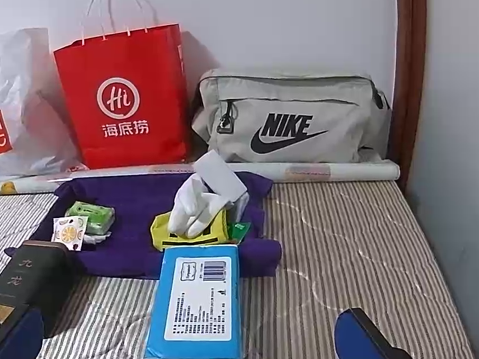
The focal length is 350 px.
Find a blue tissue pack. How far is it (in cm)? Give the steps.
Pixel: (197, 310)
Edge pixels: (151, 316), (240, 313)
Apparent size = sqrt((240 - 151)**2 + (316 - 313)**2) = 89 px
True size ~ 9.0 cm
Depth = focal length * true size / apparent size = 350 * 9.0 / 89 = 35.4 cm
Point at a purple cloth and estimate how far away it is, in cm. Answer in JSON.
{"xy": [137, 221], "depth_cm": 56.1}
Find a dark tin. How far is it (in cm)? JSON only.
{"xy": [28, 282], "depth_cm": 38.9}
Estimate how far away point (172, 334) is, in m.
0.316
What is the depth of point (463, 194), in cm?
48.7
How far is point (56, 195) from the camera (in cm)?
63.5
